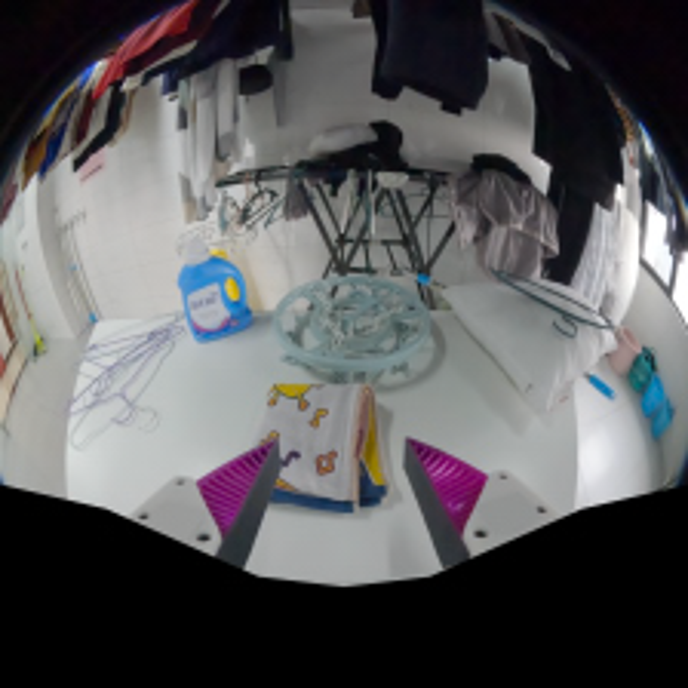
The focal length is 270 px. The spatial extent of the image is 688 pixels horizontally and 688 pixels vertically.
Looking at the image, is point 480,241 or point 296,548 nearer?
point 296,548

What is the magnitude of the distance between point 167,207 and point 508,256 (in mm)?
1984

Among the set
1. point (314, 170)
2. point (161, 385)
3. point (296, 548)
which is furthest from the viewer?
point (314, 170)

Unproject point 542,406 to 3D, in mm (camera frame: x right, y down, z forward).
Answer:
(347, 112, 366)

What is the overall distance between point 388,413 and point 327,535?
223 millimetres

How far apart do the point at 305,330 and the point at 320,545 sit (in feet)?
1.405

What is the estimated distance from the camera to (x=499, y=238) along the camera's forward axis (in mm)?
921

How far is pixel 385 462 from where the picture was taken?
0.361m

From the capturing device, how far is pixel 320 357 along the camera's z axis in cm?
42.8

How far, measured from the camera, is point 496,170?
0.847 meters

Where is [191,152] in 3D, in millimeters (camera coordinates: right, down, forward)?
(-551, -691, 654)

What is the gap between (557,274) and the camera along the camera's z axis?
102.6cm

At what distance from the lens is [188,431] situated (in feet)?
1.255

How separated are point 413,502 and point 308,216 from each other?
158.4 cm

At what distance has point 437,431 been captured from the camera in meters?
0.400

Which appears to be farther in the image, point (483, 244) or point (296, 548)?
point (483, 244)

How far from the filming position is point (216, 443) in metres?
0.370

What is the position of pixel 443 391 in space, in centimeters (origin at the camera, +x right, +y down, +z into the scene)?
(18.2, 8.9, 46.5)

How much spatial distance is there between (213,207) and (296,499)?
1006 millimetres

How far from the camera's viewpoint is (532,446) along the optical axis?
0.354 m

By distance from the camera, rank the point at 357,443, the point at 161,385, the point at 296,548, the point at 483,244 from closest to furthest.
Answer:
the point at 296,548 → the point at 357,443 → the point at 161,385 → the point at 483,244

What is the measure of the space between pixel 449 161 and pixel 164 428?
178.6 centimetres

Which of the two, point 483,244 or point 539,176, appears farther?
point 539,176
